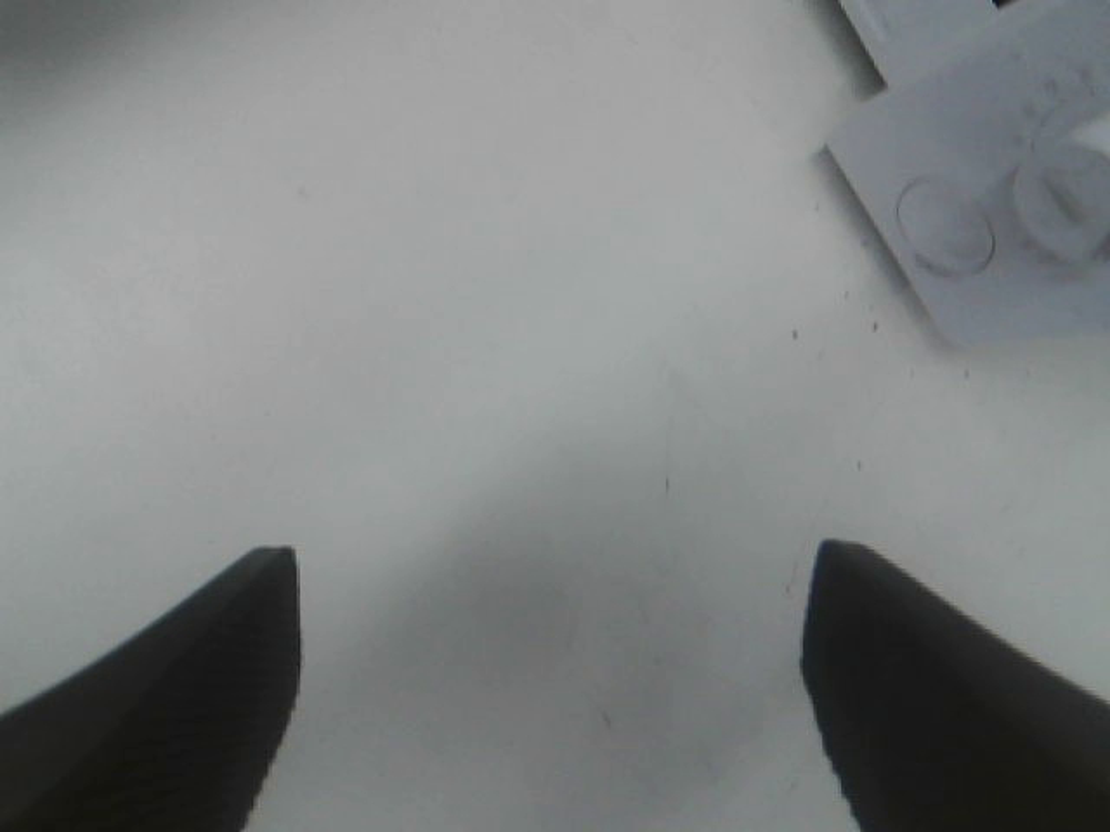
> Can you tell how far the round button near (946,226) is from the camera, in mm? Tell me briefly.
The round button near (946,226) lies at roughly 288 mm from the camera.
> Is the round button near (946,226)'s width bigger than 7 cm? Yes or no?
no
